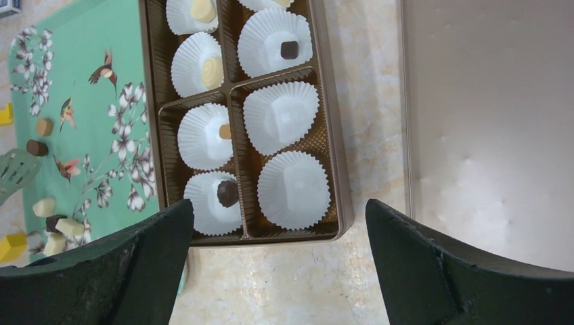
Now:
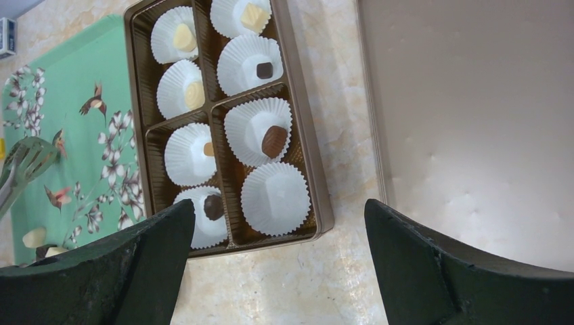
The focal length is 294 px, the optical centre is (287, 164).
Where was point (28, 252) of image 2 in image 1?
[38, 220]
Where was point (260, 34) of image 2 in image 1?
[287, 9]
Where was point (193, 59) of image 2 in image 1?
[212, 32]
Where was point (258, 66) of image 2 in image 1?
[283, 44]
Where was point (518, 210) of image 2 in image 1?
[557, 226]
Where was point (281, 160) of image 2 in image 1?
[303, 149]
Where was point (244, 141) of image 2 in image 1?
[263, 127]
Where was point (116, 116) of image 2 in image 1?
[127, 88]
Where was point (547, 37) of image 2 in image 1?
out of view
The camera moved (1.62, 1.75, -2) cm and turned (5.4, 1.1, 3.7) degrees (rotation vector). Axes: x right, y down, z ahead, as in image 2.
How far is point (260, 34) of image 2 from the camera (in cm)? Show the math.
Same point in image 1: (287, 9)
Lens distortion: small
Corrected for the turn = (287, 9) rotated by (-5.4, -1.1, -3.7) degrees = (273, 43)
Disparity in x = 273 - 260 = 13 px
Pixels from centre = 273 - 287 = -14 px
Depth = (focal length * move right - pixels from centre * move ahead) / disparity = (294 * 1.62 - (-14) * (-2)) / 13 = (476.28 - 28) / 13 = 448.28 / 13 = 34.5 cm
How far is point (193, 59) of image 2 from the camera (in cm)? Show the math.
Same point in image 1: (212, 32)
Lens distortion: small
Corrected for the turn = (212, 32) rotated by (-5.4, -1.1, -3.7) degrees = (202, 68)
Disparity in x = 202 - 193 = 9 px, too small to triangulate
Depth by eye ≈ 38.0 cm
